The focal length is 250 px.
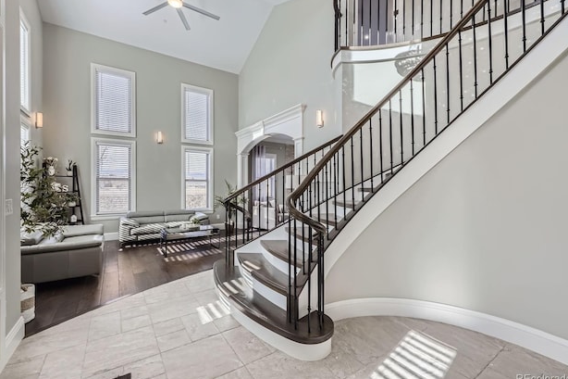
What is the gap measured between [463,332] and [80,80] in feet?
25.3

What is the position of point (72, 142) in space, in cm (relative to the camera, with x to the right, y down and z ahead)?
(-456, -102, 540)

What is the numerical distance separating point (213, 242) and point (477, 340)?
471 cm

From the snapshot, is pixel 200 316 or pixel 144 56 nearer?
pixel 200 316

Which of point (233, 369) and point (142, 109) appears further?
point (142, 109)

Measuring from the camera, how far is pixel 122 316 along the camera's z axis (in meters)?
2.53

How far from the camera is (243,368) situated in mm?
1845

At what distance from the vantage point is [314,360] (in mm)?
1923

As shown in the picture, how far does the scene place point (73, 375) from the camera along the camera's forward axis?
1.75 m

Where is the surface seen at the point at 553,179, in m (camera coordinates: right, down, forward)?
(2.02, -0.08, 1.95)

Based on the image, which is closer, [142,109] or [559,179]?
[559,179]

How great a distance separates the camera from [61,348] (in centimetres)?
203

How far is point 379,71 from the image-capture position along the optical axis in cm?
381

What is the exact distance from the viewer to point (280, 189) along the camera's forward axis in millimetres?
9601

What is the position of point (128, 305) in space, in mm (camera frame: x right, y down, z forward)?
(-1708, 1263, 2760)

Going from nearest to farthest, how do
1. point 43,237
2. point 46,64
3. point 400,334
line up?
point 400,334 < point 43,237 < point 46,64

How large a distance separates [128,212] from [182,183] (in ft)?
4.72

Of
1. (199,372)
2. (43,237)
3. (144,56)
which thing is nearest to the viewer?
(199,372)

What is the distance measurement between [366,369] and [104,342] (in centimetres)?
213

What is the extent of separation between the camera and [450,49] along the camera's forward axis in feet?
11.2

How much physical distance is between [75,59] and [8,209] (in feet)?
17.0

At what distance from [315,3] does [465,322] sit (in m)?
5.41

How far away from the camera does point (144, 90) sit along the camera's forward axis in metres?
6.19
